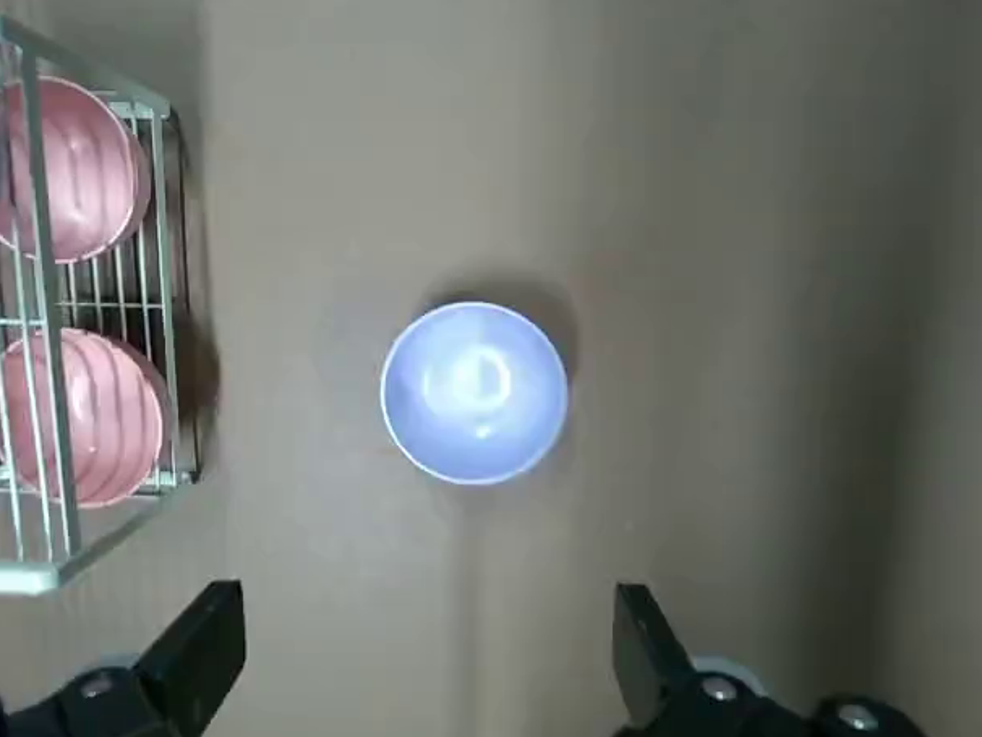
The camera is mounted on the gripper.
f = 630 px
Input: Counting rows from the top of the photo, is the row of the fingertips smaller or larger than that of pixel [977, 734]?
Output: Smaller.
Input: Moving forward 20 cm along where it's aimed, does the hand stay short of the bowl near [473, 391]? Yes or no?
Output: Yes.
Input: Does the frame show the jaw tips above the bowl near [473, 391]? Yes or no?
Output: No.
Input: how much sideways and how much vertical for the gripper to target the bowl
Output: 0.8 cm right, then 0.4 cm up.
